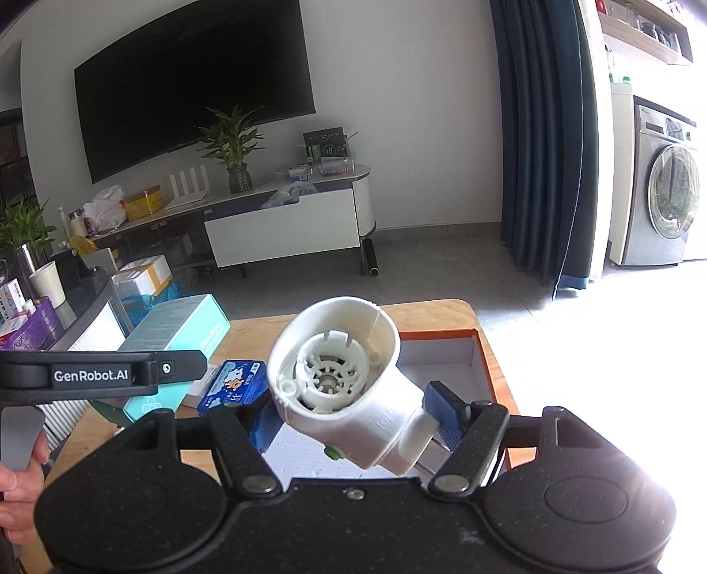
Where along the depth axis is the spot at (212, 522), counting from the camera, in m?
Depth: 0.043 metres.
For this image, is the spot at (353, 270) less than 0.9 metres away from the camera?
No.
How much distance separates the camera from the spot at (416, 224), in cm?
Around 166.9 centimetres.
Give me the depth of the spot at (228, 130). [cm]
Its depth is about 118.1 centimetres.
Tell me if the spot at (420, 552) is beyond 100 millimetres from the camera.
No.
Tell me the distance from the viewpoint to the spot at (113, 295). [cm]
72.2 centimetres.
